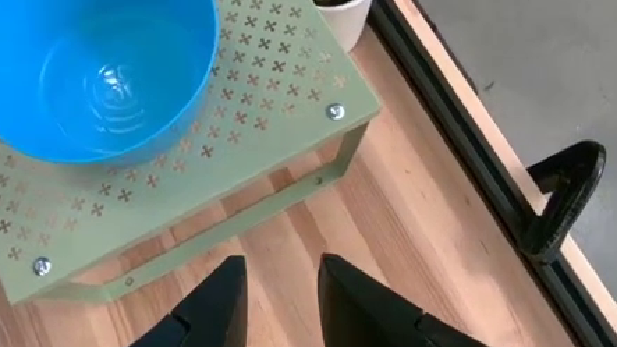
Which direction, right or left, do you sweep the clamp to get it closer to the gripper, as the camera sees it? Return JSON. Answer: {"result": "left"}
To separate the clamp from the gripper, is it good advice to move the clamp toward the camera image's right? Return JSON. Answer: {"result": "yes"}
